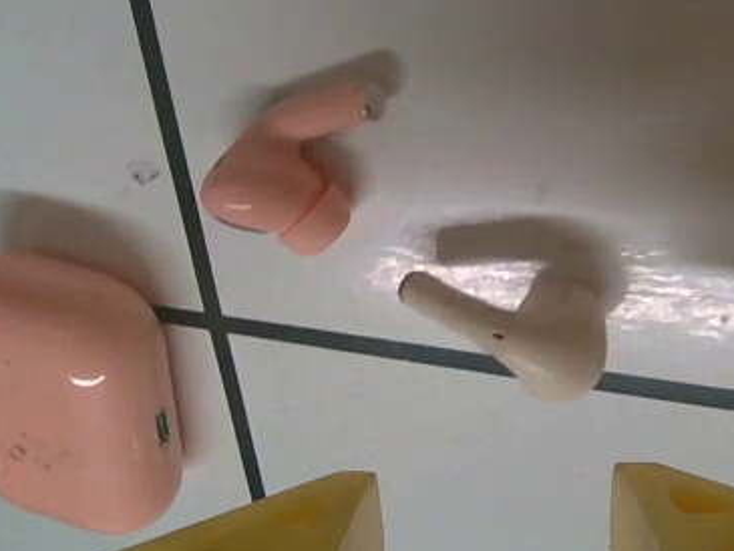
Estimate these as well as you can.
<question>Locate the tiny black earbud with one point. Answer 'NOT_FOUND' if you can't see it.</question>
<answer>NOT_FOUND</answer>
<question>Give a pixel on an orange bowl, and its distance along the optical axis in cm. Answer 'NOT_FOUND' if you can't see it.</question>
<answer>NOT_FOUND</answer>
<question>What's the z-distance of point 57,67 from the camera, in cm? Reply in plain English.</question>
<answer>Estimated at 14.1 centimetres.</answer>
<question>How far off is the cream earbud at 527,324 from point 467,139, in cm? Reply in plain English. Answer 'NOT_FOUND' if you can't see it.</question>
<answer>Around 2.8 centimetres, point to point.</answer>
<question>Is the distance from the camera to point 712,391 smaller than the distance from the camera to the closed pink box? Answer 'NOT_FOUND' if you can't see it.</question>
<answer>yes</answer>
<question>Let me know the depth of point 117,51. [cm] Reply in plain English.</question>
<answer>13.4 centimetres from the camera.</answer>
